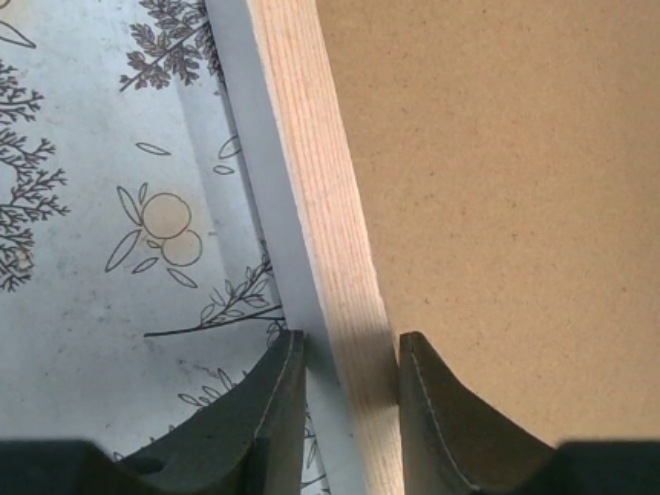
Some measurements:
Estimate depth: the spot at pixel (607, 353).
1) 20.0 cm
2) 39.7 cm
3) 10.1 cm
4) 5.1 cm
1
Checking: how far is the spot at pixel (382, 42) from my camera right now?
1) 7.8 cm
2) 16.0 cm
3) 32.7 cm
2
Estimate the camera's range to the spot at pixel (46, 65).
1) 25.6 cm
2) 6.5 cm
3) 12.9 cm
3
